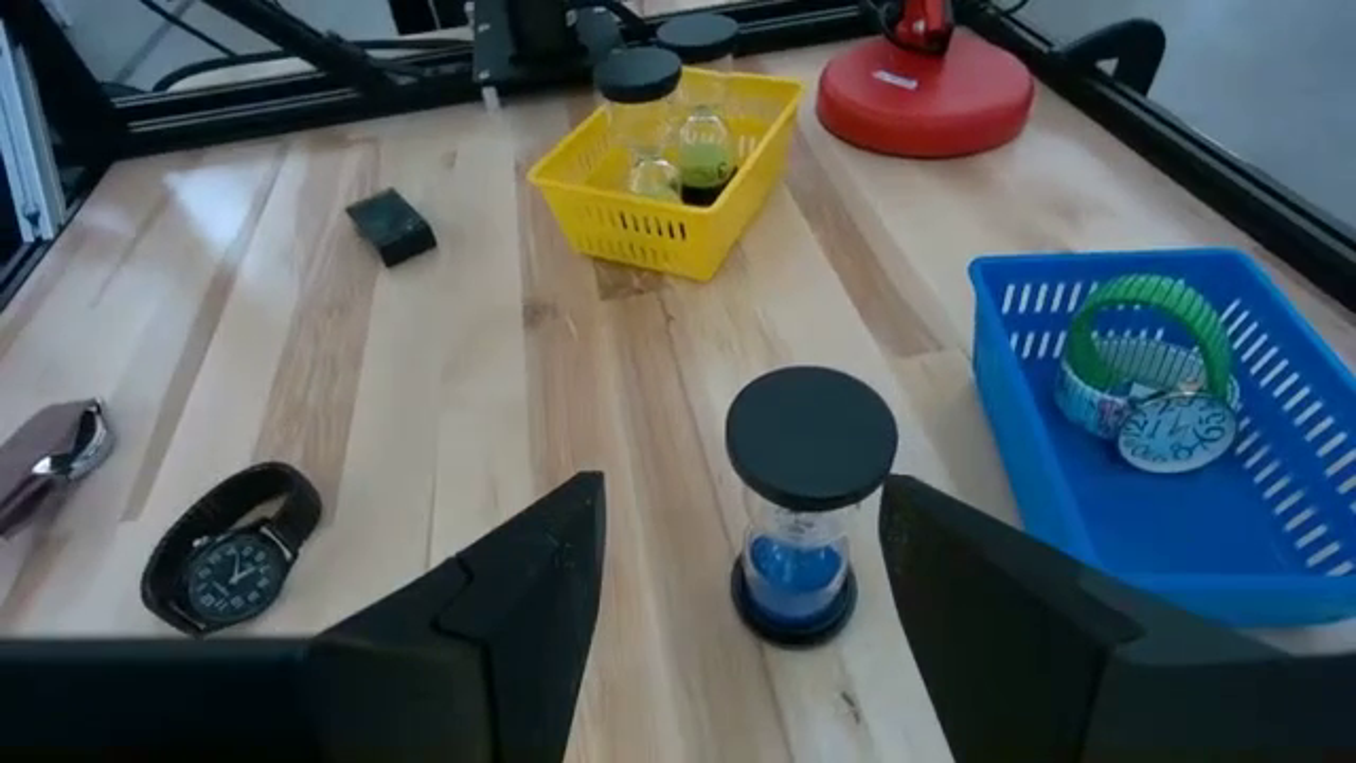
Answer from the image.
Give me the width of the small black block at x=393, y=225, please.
About 3.6cm
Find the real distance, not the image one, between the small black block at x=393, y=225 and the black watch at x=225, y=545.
About 23.1cm
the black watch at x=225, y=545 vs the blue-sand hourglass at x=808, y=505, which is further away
The black watch
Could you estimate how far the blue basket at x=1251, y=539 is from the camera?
About 25.4cm
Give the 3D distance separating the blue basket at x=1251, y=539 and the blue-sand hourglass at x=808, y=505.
About 19.9cm
